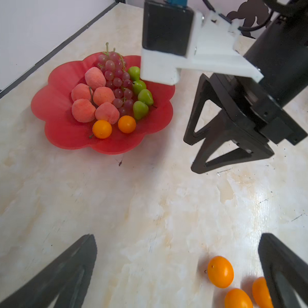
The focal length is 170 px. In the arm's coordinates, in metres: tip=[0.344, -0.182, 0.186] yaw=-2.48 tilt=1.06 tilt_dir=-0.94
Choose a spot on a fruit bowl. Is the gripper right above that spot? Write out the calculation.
Fruit bowl: pixel (54, 106)
Where the gripper would land: (168, 260)
Offset right in the picture ≈ -0.214 m
Offset up in the picture ≈ 0.228 m
Picture right, in the arm's axes = (cos(yaw), sin(yaw)) = (cos(-2.48), sin(-2.48)) = (-0.789, -0.614)
Picture up, in the arm's axes = (-sin(yaw), cos(yaw)) = (0.614, -0.789)
Move = offset right * picture right + offset up * picture up = -0.214 * (-0.789, -0.614) + 0.228 * (0.614, -0.789) = (0.309, -0.048) m
Target = tip + move = (0.344, -0.182) + (0.309, -0.048) = (0.653, -0.230) m
Length of the move = sqrt(0.309^2 + (-0.048)^2) = 0.313 m
Lined up (within 0.02 m)? 0.313 >= 0.02, so no
